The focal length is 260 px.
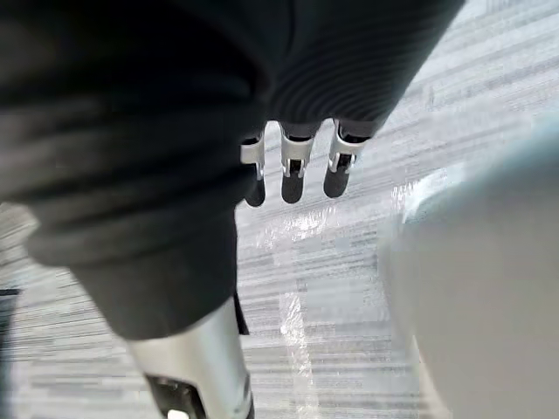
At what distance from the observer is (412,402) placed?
0.482 m

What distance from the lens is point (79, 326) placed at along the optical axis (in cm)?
91.2

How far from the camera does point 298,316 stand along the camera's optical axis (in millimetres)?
591

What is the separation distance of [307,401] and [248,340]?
180mm

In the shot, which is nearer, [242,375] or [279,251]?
[242,375]

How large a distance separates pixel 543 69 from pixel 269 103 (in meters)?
0.649

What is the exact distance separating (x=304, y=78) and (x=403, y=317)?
540 mm

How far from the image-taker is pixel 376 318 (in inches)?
20.64

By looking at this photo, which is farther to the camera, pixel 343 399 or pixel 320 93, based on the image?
pixel 343 399

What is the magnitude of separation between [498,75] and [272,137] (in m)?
0.459

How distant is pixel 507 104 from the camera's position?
470mm

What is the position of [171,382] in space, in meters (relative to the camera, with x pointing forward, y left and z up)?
(0.061, 0.023, -0.037)

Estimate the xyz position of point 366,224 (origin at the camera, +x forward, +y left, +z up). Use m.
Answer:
(0.550, -0.194, -0.009)

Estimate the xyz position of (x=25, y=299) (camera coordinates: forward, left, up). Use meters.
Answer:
(1.078, 1.020, -0.326)

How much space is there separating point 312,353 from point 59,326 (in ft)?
3.117

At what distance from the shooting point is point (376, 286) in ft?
1.739

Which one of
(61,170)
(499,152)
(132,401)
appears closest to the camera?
(61,170)

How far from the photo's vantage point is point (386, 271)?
0.525 meters

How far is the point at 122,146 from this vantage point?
0.044 metres

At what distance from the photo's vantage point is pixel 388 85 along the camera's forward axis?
0.275 feet

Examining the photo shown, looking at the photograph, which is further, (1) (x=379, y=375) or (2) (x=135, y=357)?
(1) (x=379, y=375)

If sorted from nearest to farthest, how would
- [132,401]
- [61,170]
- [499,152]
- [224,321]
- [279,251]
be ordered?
[61,170], [224,321], [499,152], [279,251], [132,401]

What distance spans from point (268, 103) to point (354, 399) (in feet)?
2.015
